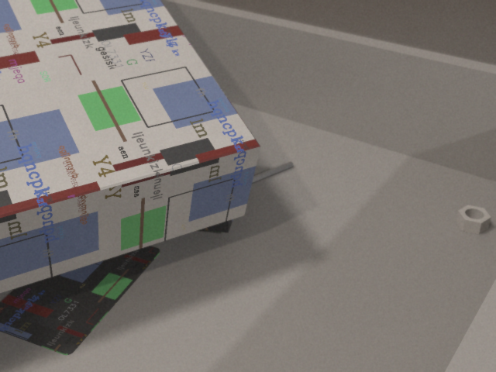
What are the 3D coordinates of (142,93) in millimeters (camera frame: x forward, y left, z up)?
(327, 52, 46)

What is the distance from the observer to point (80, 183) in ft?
0.934

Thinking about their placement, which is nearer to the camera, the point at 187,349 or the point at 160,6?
the point at 187,349

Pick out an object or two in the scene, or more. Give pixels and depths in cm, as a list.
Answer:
- nut (473, 219): 38.3 cm

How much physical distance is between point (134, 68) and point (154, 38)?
0.028m

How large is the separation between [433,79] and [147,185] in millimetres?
218

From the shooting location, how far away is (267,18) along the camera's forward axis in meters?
0.485

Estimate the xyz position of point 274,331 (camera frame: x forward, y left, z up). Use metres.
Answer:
(0.321, -0.013, -0.070)

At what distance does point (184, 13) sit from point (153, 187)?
0.837ft

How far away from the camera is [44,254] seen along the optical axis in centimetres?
30.0

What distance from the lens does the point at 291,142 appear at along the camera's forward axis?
0.477m

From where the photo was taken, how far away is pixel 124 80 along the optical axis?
33.1 cm

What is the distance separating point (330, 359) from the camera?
0.306 metres

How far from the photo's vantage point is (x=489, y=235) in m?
0.384

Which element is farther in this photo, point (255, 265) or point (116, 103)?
point (255, 265)

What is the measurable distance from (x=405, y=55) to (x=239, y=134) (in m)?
0.163

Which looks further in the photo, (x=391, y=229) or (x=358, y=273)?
(x=391, y=229)

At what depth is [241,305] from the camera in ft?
1.103
